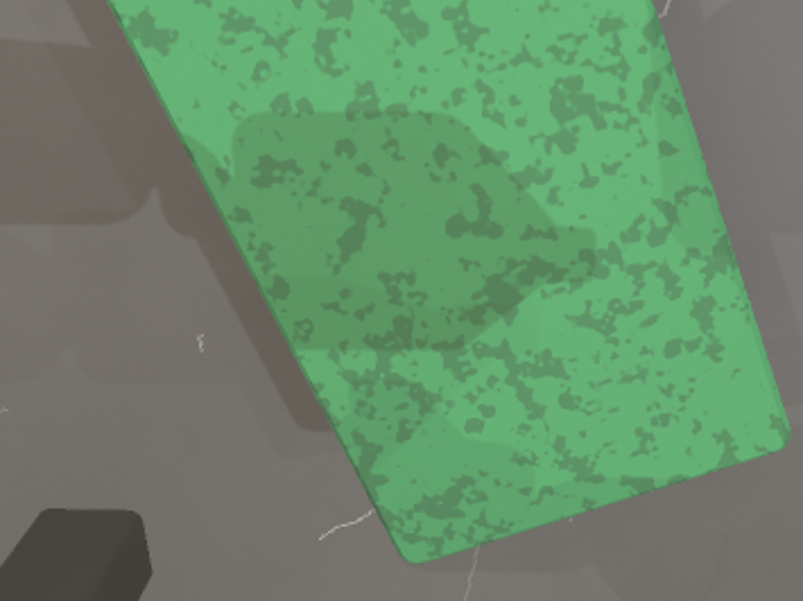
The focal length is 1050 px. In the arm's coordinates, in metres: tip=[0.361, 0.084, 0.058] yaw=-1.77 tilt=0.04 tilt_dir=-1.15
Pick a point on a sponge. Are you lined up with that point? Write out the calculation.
Sponge: at (462, 170)
Spot straight below the gripper: (541, 281)
Error right in the image: about -0.010 m
Error up in the image: about 0.016 m
Image right, in the arm's axes = (cos(yaw), sin(yaw)) = (cos(-1.77), sin(-1.77)) = (-0.198, -0.980)
Image up, in the arm's axes = (-sin(yaw), cos(yaw)) = (0.980, -0.198)
Move = error right * image right + error up * image up = -0.010 * (-0.198, -0.980) + 0.016 * (0.980, -0.198) = (0.018, 0.007) m
Target = tip + move = (0.361, 0.084) + (0.018, 0.007) = (0.379, 0.091) m
Distance to move = sqrt(0.018^2 + 0.007^2) = 0.019 m
Lined up (within 0.02 m)? 0.019 < 0.02, so yes
